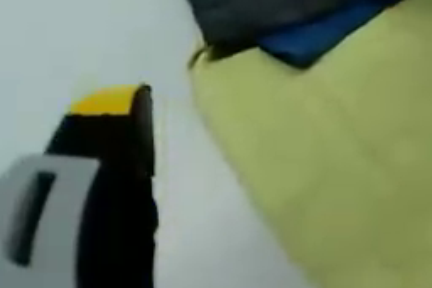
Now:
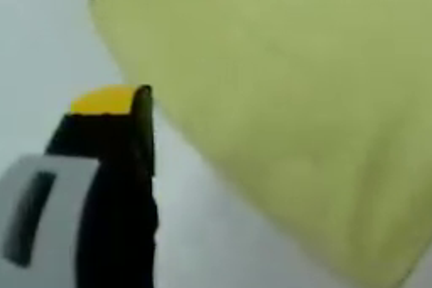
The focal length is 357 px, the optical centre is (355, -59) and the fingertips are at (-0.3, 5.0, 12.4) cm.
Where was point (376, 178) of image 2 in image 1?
out of view
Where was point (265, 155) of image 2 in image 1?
[348, 264]
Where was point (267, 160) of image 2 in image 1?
[349, 268]
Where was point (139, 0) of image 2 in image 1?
[244, 84]
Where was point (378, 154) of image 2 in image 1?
out of view
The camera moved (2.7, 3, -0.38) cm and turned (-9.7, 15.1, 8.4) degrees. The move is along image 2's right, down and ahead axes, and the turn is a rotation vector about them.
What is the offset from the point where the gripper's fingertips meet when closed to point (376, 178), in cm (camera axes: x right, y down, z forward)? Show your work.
In image 1: out of view, so can't triangulate
Depth ≈ 13.7 cm
Right of the camera ≈ 0.9 cm
Down from the camera ≈ 10.9 cm
Offset = (right, down, depth) - fingertips = (0.9, 10.9, 13.7) - (-0.3, 5.0, 12.4) = (1.2, 5.9, 1.3) cm
Would the fingertips close on that exact spot? no
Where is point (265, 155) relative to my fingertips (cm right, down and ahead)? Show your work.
In image 1: (348, 264)
Lens distortion: too large to triangulate
Depth ≈ 13.9 cm
Right of the camera ≈ -4.1 cm
Down from the camera ≈ 9.9 cm
Offset = (right, down, depth) - fingertips = (-4.1, 9.9, 13.9) - (-0.3, 5.0, 12.4) = (-3.8, 4.9, 1.5) cm
Would the fingertips close on that exact spot? no
